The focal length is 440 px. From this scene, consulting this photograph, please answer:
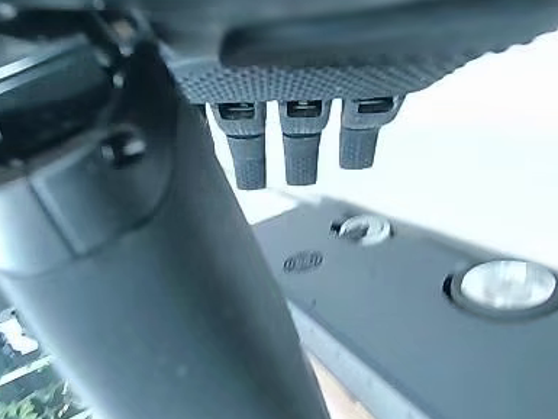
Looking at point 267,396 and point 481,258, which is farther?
point 481,258

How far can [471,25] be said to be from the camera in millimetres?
57

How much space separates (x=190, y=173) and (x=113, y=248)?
16 mm

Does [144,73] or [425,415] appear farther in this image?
[425,415]

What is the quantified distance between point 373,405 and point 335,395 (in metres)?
0.08

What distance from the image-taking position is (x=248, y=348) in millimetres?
74

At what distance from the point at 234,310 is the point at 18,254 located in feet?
0.11

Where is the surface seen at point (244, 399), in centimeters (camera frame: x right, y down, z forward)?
(-0.6, 3.2, 7.3)

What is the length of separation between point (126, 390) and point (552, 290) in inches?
33.68

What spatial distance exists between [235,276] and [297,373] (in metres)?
0.03

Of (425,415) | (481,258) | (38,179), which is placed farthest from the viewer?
(481,258)

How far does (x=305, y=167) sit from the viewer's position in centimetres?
20.0

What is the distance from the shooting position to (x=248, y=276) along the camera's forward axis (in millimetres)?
77

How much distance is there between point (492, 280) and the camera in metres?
0.84

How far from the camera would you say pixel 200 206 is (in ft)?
0.21

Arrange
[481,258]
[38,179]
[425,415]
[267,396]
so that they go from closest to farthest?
[38,179] < [267,396] < [425,415] < [481,258]

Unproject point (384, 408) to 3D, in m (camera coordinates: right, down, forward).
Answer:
(0.157, 0.295, 0.655)

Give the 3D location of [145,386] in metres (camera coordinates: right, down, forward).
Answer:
(-0.020, 0.027, 0.064)

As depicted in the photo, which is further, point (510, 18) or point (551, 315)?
point (551, 315)

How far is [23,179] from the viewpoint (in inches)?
2.01

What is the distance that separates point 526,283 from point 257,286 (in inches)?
33.66

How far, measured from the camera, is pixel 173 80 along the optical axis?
0.06 meters

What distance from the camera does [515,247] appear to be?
31.94 inches
